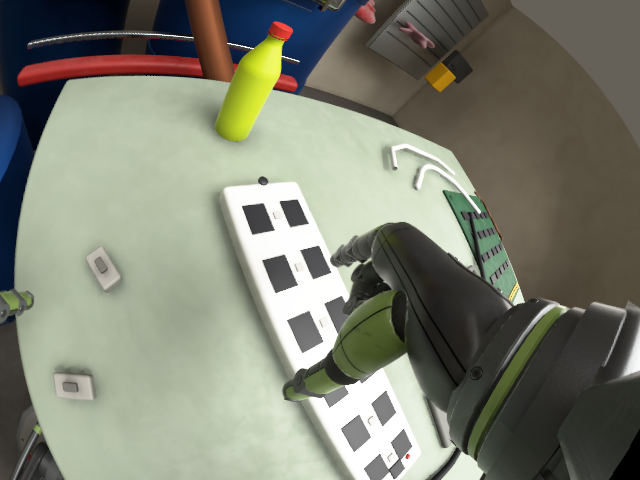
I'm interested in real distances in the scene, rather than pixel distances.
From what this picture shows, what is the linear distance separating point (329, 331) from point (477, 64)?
3439 millimetres

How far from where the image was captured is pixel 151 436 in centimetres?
16.6

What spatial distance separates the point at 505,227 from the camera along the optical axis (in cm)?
226.9

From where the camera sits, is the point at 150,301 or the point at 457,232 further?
the point at 457,232

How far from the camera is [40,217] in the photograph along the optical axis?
176 millimetres

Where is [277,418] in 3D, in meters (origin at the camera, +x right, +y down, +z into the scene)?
(-0.053, 0.222, 0.253)

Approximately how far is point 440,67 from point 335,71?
1.07 metres

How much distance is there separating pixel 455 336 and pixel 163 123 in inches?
18.83

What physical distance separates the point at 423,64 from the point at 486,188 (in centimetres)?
153.0

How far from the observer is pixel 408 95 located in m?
2.87

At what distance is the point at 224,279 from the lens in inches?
11.91

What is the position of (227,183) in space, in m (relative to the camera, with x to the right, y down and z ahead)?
(-0.145, -0.089, 0.367)

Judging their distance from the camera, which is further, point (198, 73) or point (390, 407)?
point (198, 73)

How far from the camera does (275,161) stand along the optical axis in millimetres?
445

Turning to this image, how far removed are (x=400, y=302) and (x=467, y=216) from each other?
947 mm

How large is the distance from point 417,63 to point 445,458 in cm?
278.4

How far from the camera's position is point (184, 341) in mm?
241

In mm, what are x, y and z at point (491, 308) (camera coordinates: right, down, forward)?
(55, 22, 65)

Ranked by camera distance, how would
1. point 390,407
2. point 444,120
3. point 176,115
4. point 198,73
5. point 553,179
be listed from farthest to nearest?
point 444,120 → point 553,179 → point 198,73 → point 176,115 → point 390,407

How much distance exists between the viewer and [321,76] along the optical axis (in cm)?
220.9

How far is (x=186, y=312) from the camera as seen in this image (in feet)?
0.84

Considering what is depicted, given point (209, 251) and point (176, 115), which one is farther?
point (176, 115)

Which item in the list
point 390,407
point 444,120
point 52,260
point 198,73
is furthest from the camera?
point 444,120
